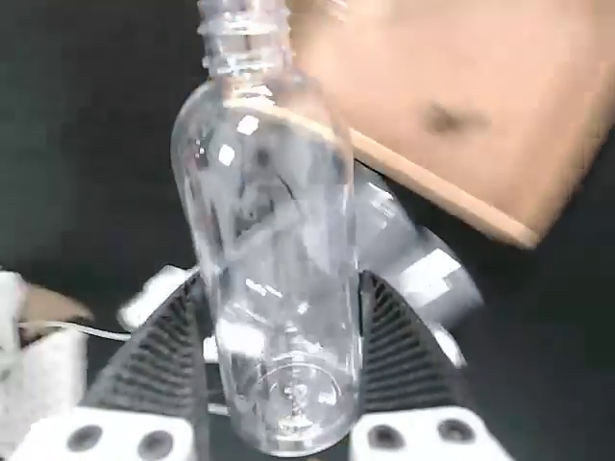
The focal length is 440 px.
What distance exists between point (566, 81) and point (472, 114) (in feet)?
0.16

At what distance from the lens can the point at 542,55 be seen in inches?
9.05

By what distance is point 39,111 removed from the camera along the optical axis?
0.26 m

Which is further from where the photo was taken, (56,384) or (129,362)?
(56,384)

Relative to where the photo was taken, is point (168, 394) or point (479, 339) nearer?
point (168, 394)

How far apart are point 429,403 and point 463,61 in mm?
204

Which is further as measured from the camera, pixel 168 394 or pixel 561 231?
pixel 561 231

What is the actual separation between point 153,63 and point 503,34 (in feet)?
0.63

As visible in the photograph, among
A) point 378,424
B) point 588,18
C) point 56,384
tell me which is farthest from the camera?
point 56,384

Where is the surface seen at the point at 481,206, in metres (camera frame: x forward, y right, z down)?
(0.191, 0.078, -0.008)

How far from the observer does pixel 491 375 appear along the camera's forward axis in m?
0.25

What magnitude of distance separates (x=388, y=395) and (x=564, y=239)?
198 millimetres

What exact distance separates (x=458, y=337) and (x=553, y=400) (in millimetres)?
62

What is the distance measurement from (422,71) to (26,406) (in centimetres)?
29.8

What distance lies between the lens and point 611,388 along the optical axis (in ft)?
0.79

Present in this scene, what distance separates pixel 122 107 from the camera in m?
0.26

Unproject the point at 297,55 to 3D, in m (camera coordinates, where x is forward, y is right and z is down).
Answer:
(0.241, -0.002, -0.094)

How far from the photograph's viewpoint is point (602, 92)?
8.90 inches

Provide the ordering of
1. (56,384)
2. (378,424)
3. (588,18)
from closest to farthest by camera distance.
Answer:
(378,424), (588,18), (56,384)

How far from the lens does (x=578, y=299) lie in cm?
23.9

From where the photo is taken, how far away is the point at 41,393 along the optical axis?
260 millimetres

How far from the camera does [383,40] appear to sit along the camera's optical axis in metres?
0.24

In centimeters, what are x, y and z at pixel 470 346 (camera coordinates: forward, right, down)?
(24.7, 9.5, 6.8)
